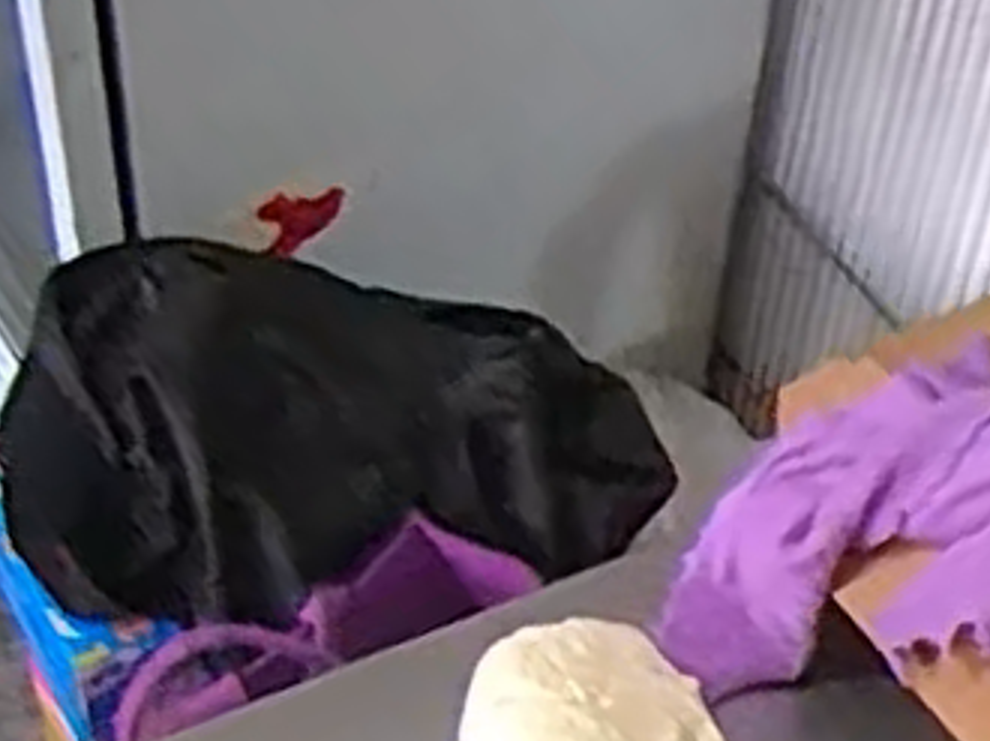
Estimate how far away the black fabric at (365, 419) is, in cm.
113.3
